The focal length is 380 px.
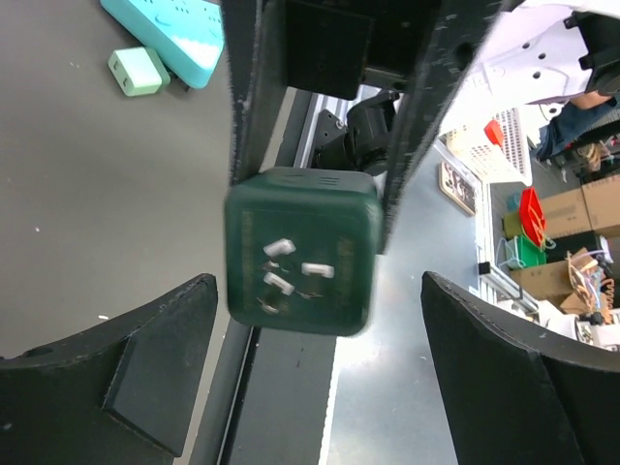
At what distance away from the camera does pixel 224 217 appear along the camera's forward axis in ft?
0.447

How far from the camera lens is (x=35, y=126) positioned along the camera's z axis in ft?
1.074

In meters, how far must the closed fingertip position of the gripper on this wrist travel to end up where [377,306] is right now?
0.448

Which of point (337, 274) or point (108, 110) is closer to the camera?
point (337, 274)

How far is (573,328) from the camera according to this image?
0.928 meters

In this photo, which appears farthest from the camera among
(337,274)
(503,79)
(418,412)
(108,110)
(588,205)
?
(588,205)

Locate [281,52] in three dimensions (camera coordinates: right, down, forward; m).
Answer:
(-0.015, -0.080, 0.168)

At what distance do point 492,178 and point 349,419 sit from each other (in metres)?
0.755

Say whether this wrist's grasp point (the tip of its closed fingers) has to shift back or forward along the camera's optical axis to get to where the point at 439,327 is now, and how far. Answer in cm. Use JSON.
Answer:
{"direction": "back", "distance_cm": 2.5}

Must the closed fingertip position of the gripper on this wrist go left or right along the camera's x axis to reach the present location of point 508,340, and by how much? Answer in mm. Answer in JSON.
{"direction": "right", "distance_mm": 40}

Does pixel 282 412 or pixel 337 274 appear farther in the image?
pixel 282 412

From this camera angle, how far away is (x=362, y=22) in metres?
0.154

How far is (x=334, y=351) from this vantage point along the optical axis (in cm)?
49.2

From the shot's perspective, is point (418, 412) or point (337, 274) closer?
point (337, 274)

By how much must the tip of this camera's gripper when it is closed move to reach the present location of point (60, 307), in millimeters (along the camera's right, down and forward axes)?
(-209, 42, 156)

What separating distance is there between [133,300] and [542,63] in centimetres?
46.8

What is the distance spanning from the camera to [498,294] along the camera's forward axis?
2.925 ft

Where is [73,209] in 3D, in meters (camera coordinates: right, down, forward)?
(-0.213, -0.021, 0.331)

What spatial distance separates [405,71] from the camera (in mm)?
182

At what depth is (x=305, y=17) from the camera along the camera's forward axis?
0.520 ft

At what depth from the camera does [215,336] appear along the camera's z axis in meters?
0.392

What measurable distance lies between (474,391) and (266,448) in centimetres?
36.1

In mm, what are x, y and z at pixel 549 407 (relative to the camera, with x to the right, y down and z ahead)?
(40, 30, 64)

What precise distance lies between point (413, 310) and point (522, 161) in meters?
0.585

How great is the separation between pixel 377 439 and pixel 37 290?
17.16 inches

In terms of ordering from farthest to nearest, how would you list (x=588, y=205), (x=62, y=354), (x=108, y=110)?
1. (x=588, y=205)
2. (x=108, y=110)
3. (x=62, y=354)

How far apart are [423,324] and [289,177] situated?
1.866 ft
